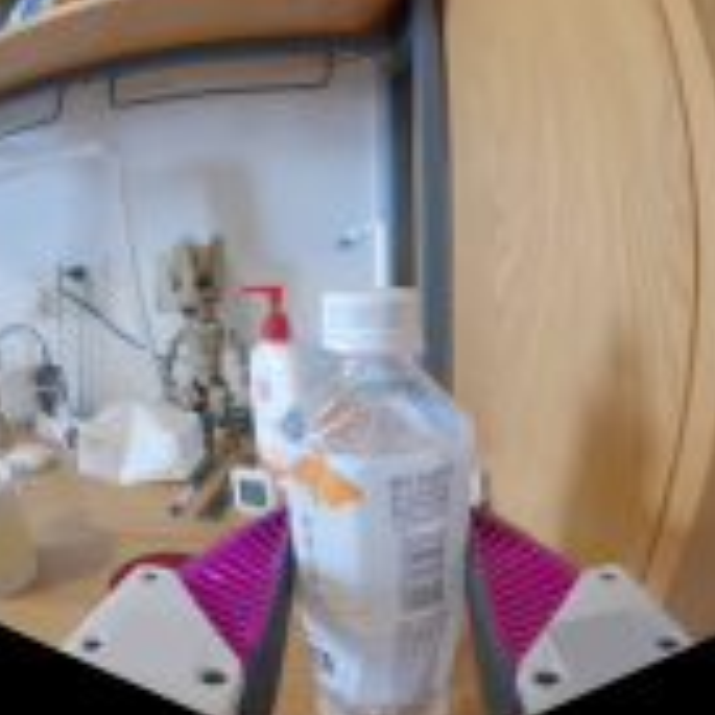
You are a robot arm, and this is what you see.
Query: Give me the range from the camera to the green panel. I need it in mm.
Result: I don't see any green panel in this image.
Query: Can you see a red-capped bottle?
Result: yes
